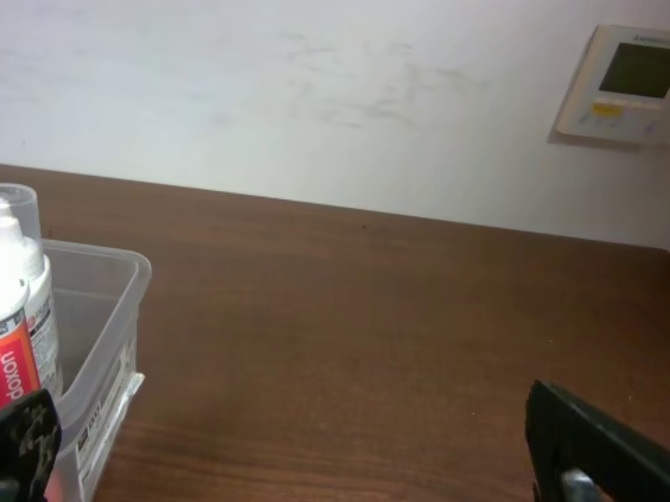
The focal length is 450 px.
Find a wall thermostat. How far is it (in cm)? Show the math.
Position in the image: (638, 77)
Edges: (625, 141), (640, 30)
Size in pixels = sqrt((640 - 625)^2 + (141 - 30)^2) = 112 px
Physical size: about 12.7 cm
Distance from the camera = focal length * physical size / size in pixels = 450 * 12.7 / 112 = 51.0 cm
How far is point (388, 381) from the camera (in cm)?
34.9
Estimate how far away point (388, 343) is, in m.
0.39
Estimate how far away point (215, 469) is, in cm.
26.8
